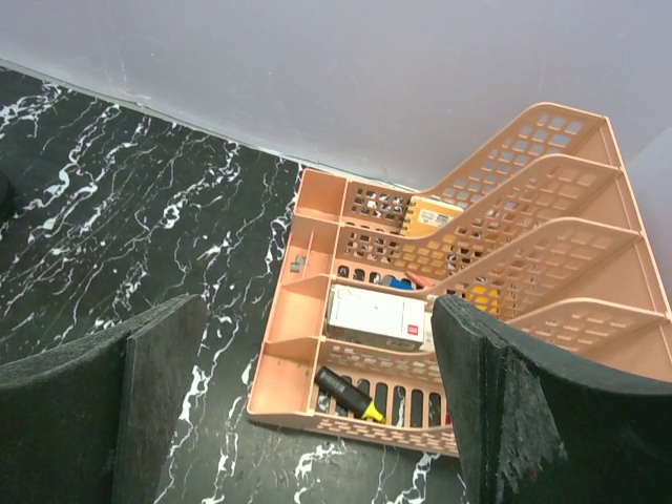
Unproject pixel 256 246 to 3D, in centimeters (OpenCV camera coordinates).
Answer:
(-11.7, -1.4, 60.6)

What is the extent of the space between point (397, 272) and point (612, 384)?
554mm

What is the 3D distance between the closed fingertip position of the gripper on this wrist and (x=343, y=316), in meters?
0.336

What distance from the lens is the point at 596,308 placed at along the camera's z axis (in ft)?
1.057

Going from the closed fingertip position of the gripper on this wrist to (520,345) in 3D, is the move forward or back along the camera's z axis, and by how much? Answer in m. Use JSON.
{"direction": "back", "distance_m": 0.056}

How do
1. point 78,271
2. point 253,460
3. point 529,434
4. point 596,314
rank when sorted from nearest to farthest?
point 529,434, point 596,314, point 253,460, point 78,271

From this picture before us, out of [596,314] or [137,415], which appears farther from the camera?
[596,314]

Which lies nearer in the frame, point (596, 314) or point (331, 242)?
point (596, 314)

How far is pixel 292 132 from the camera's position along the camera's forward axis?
0.699 meters

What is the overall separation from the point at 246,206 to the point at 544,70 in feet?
1.482

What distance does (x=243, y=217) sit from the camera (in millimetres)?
628

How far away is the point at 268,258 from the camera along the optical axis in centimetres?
59.9

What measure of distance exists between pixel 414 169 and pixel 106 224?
486mm

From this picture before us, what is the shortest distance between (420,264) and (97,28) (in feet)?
2.023

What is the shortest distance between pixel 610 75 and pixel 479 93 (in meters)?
0.155

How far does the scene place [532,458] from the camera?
0.260 feet

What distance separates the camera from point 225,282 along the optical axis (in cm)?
56.8

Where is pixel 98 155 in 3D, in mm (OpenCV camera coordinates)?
(-373, -156, 641)

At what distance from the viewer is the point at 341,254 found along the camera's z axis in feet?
1.971

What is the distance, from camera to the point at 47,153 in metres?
0.626

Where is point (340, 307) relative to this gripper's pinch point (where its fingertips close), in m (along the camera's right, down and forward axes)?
(0.013, 0.043, 0.337)

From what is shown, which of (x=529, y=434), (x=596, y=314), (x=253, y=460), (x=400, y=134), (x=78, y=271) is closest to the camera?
(x=529, y=434)

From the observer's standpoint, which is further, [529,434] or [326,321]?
[326,321]

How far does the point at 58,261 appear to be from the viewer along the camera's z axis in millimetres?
541

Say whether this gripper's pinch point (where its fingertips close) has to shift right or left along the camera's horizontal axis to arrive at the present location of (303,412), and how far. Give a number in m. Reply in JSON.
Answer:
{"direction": "left", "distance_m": 0.028}

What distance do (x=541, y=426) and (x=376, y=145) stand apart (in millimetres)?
644

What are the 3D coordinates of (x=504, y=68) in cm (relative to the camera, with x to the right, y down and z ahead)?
(21.8, -24.4, 53.3)
